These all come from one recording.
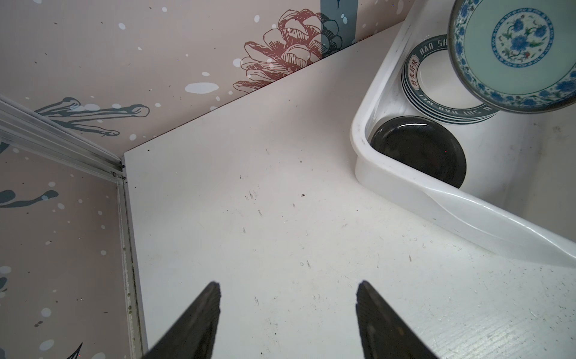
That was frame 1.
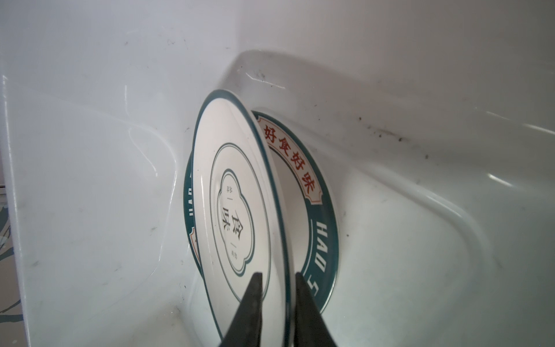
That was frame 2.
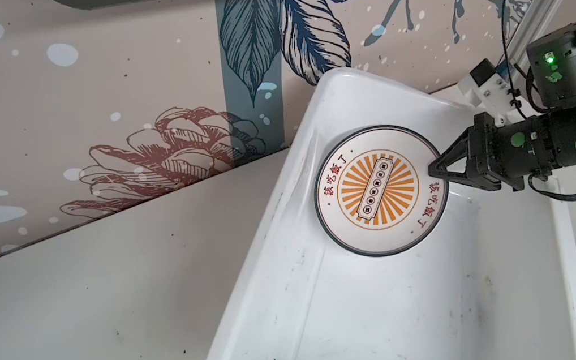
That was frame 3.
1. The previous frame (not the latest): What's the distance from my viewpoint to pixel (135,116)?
164 mm
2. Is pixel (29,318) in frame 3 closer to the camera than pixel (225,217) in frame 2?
no
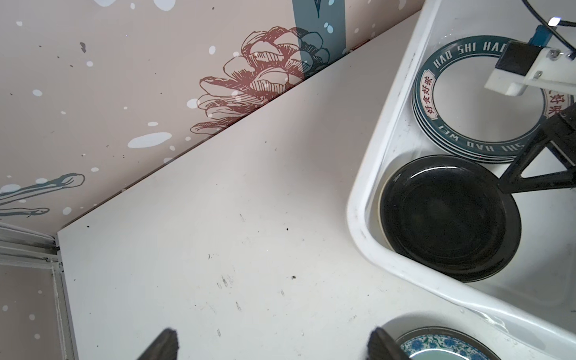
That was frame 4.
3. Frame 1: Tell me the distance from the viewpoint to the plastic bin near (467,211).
206 mm
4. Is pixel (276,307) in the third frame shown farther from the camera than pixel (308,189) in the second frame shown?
yes
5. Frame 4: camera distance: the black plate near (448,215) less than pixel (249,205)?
yes
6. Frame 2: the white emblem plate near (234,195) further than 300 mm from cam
no
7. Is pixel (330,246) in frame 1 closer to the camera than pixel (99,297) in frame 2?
no
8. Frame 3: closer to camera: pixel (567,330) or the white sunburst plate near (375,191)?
pixel (567,330)
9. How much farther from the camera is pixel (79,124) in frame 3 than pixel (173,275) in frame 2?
175 mm
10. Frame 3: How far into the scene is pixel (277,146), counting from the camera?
633 mm
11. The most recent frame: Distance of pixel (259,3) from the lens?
356 mm
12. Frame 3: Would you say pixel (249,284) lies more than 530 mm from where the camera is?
no
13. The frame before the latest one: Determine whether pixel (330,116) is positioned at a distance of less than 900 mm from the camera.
yes
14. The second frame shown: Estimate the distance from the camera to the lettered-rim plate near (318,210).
126 mm
